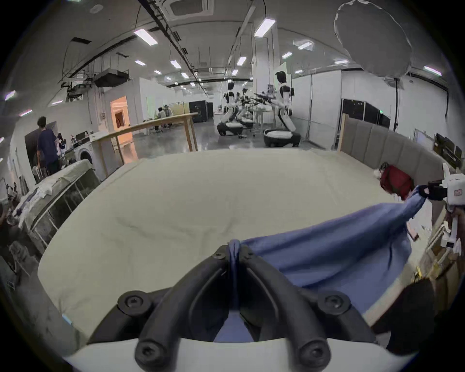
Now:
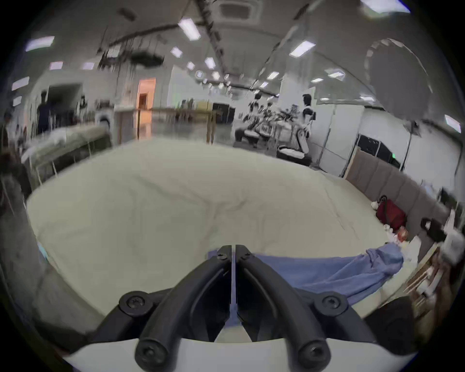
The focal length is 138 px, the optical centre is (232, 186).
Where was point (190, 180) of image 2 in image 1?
[173, 207]
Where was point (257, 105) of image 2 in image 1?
[232, 95]
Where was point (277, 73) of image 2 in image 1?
[245, 58]
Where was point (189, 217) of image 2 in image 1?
[178, 257]
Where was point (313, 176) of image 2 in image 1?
[307, 159]
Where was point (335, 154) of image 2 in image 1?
[323, 124]
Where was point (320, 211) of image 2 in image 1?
[321, 204]
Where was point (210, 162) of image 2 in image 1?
[192, 177]
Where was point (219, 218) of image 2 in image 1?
[209, 251]
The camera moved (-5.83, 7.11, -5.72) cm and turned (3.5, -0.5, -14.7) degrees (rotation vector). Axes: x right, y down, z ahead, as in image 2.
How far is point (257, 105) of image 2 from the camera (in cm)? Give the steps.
Same point in image 1: (232, 95)
Lens distortion: too large to triangulate
Depth ≈ 331.3 cm
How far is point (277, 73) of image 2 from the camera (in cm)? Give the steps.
Same point in image 1: (245, 58)
Lens distortion: too large to triangulate
Depth ≈ 514.3 cm
